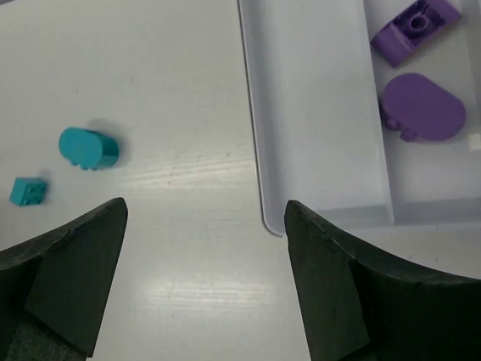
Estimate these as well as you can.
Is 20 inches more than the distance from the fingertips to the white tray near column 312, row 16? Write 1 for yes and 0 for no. 1
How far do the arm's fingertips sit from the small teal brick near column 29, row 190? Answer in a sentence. Distance is 13.3 inches.
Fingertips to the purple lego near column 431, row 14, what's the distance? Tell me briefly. Approximately 10.3 inches.
